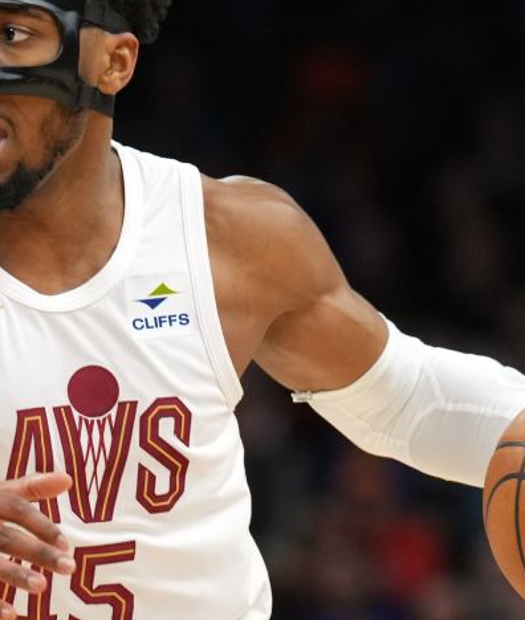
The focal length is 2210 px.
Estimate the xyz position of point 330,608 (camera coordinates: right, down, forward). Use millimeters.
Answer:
(292, 1277, 9440)

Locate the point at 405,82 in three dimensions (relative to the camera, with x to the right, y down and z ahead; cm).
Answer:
(77, -123, 1204)

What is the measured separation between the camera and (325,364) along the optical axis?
4452 mm

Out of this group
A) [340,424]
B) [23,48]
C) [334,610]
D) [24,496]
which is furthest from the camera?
[334,610]

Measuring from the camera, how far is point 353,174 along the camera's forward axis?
11443 millimetres

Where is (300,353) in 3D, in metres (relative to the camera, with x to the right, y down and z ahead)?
(0.08, 0.09, 4.42)

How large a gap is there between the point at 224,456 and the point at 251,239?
0.44 metres

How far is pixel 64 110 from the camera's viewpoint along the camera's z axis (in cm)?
400

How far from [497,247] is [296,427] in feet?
4.52

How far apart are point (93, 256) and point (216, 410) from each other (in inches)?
14.3

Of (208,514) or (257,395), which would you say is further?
(257,395)

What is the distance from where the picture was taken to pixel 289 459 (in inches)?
400

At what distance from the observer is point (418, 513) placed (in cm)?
997

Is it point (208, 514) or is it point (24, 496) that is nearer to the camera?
point (24, 496)

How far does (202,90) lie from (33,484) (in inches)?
355

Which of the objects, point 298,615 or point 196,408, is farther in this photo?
point 298,615

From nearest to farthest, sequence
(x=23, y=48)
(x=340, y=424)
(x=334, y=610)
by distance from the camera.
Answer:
(x=23, y=48)
(x=340, y=424)
(x=334, y=610)

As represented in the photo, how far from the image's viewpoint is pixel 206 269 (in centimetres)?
413

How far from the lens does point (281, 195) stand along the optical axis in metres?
4.35

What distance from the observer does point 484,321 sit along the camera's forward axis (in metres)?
10.8

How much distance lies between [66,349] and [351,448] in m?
6.48

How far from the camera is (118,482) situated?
154 inches

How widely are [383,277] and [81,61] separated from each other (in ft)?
22.7
